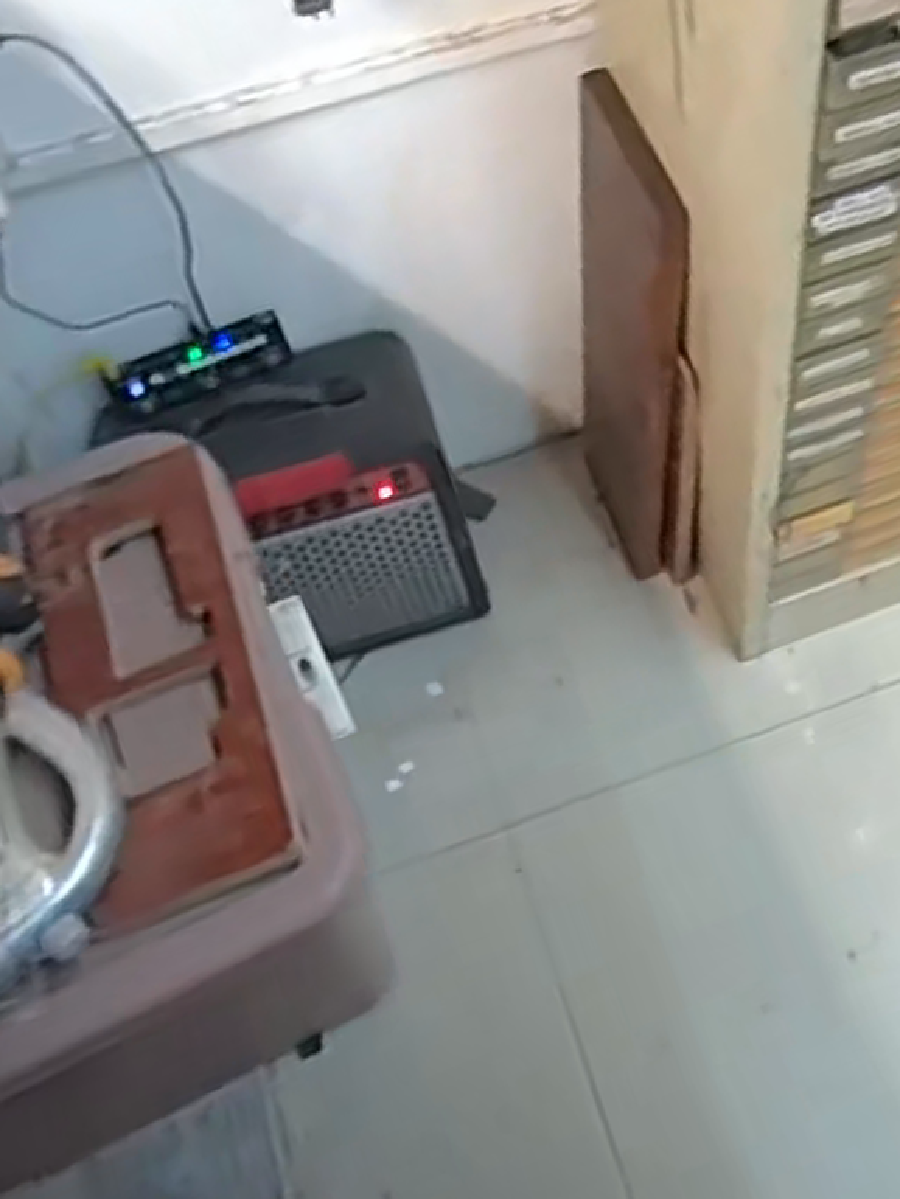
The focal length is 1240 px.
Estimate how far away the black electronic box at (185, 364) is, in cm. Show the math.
Edges: (108, 400), (286, 336)
True size ≈ 17.0 cm
Size in the image = sqrt((286 - 108)^2 + (400 - 336)^2) = 189 px
Depth = focal length * true size / size in the image = 1240 * 17.0 / 189 = 111.5 cm
